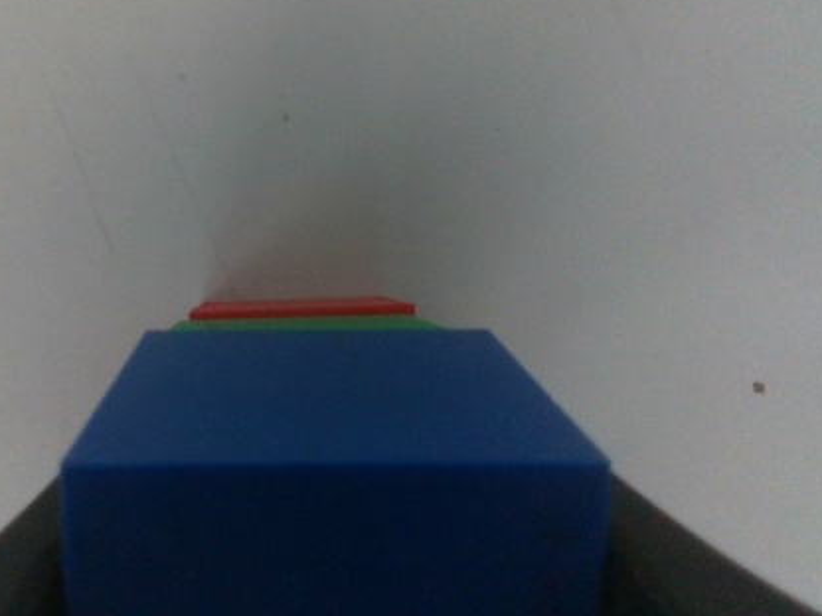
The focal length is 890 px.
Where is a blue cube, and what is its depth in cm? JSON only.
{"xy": [330, 482], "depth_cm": 9.5}
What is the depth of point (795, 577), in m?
0.242
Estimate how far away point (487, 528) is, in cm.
9.6
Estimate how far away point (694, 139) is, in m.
0.239
